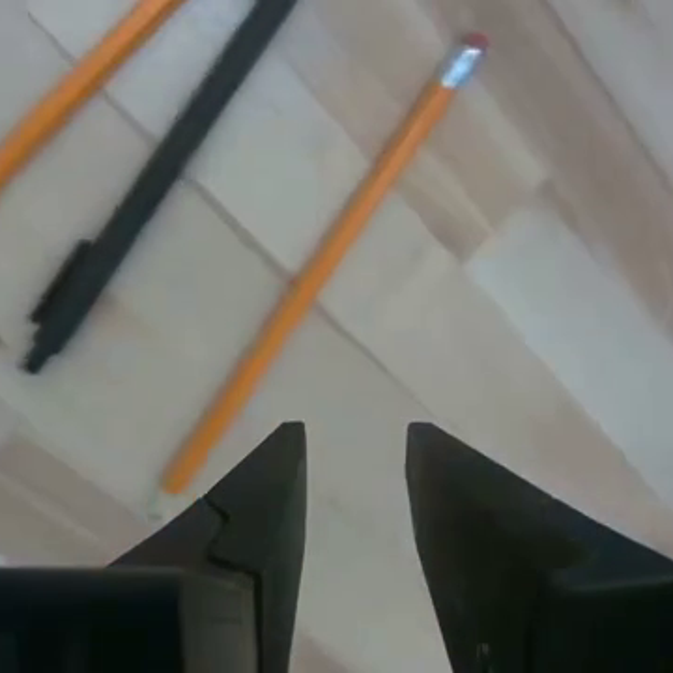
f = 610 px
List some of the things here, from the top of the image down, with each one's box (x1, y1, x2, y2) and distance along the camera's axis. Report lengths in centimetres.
black pen: [22, 0, 295, 374]; 17.8 cm
orange pencil: [161, 34, 488, 495]; 19.0 cm

